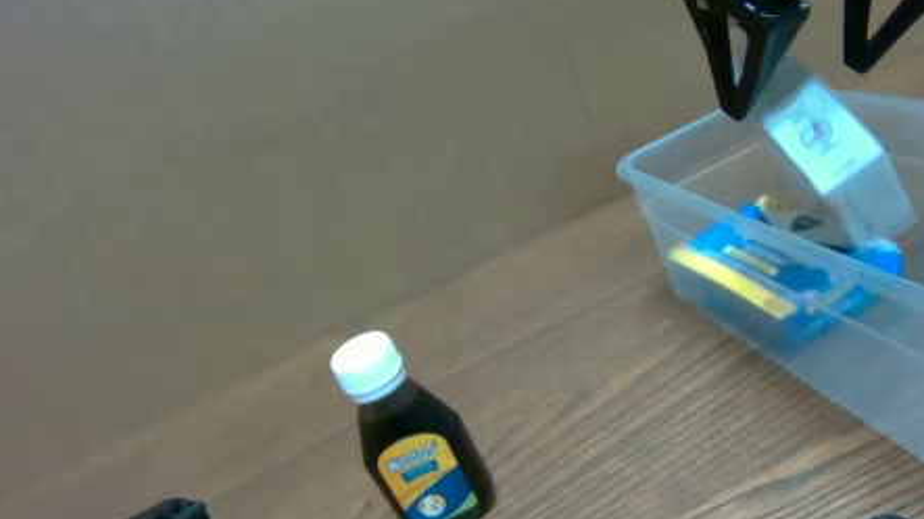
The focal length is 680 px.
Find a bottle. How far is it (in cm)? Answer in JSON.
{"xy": [426, 465], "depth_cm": 32.6}
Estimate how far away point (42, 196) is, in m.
0.505
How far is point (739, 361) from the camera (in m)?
0.381
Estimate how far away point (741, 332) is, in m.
0.390
